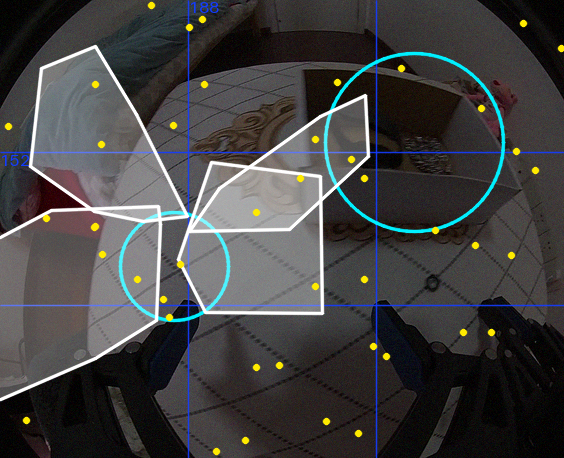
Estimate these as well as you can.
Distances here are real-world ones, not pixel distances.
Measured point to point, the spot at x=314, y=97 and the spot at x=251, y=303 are 7 inches apart.
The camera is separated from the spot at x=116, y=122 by 11 inches.
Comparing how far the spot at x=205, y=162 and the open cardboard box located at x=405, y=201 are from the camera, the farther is the spot at x=205, y=162.
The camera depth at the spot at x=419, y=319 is 5 inches.
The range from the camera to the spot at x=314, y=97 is 7 inches.
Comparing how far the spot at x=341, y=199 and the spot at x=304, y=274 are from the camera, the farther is the spot at x=304, y=274.
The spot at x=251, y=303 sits 6 inches from the camera.
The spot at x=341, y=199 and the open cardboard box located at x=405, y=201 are 2 inches apart.
